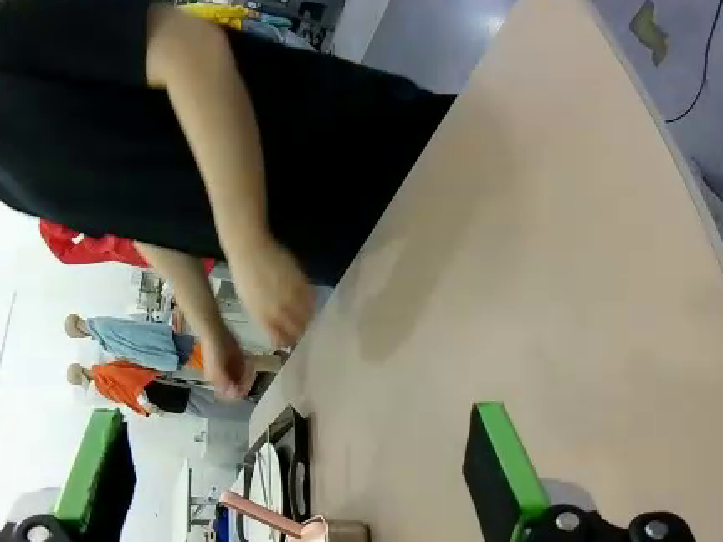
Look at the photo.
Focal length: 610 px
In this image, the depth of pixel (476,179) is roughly 56.8 cm.
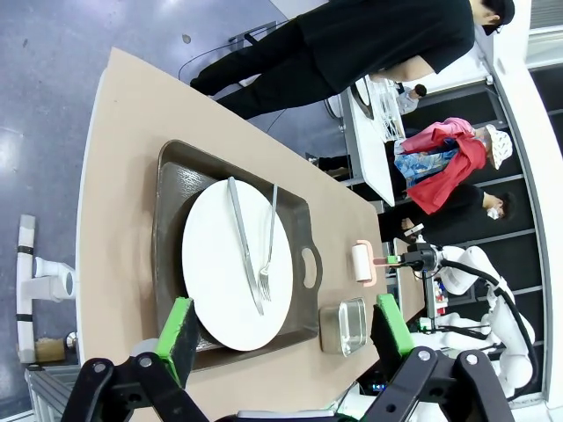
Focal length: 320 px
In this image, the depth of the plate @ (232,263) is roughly 45.7 cm.
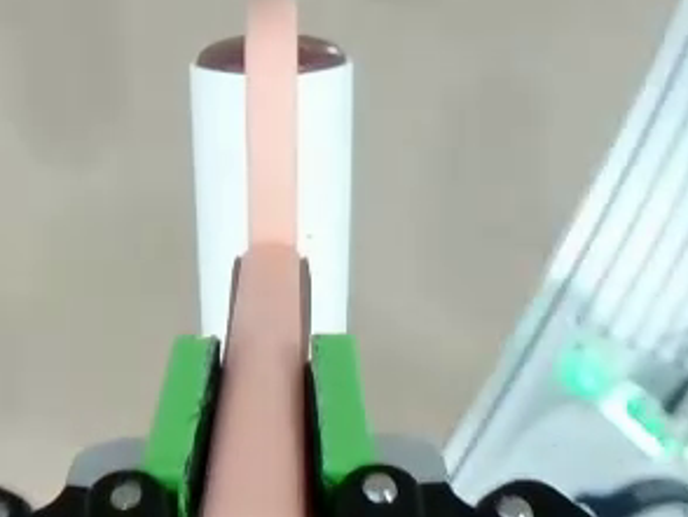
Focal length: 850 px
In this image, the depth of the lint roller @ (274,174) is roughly 18.1 cm.
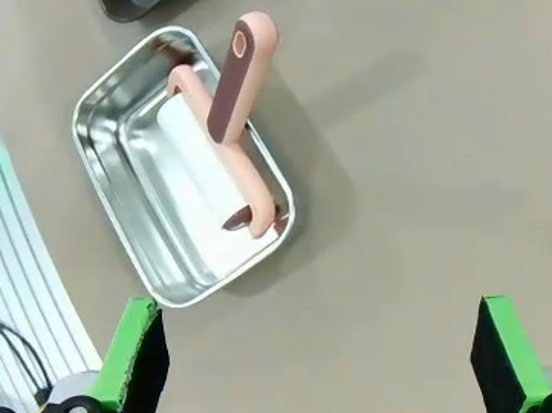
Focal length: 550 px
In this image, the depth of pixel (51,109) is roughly 50.2 cm.
